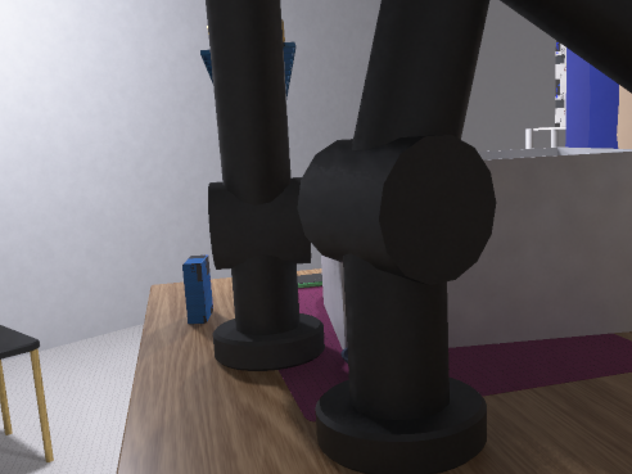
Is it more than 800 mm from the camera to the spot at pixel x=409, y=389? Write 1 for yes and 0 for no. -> 0
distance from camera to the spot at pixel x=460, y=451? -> 507 mm
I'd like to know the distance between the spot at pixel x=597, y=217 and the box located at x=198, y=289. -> 542 mm
